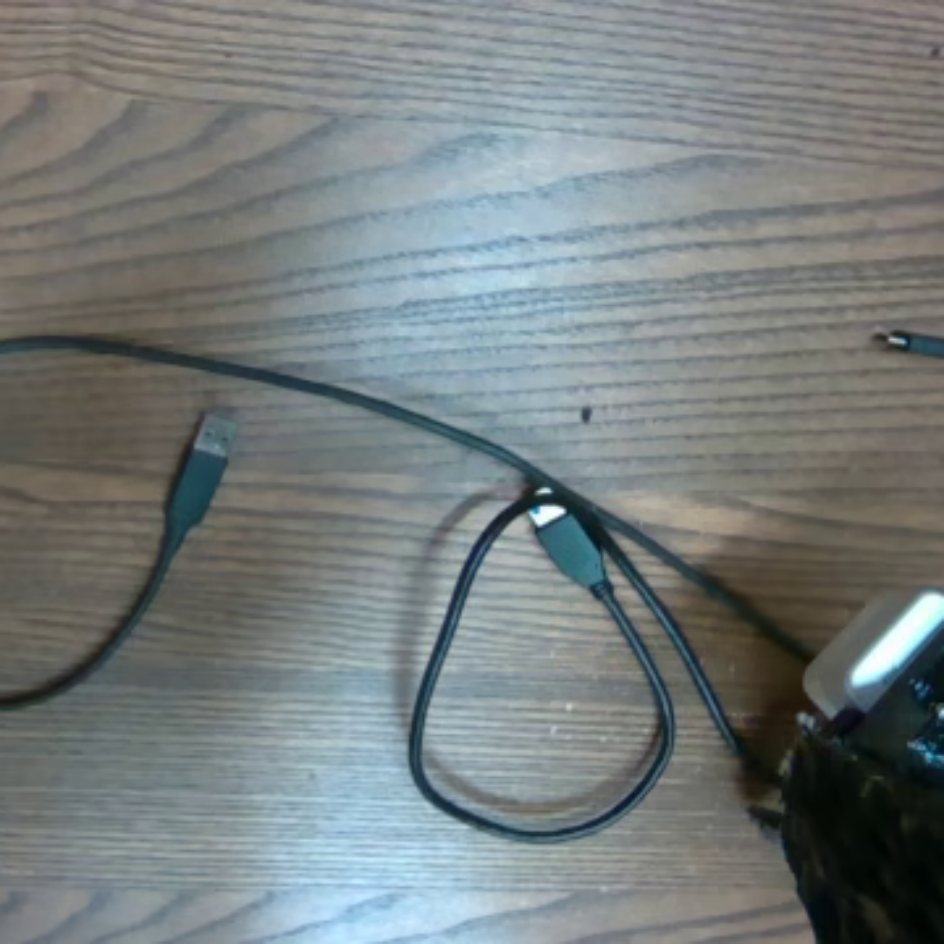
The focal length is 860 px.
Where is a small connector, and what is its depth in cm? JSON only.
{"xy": [559, 533], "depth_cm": 30.4}
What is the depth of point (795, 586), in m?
0.324
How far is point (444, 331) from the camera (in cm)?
29.6
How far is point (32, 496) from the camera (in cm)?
29.2
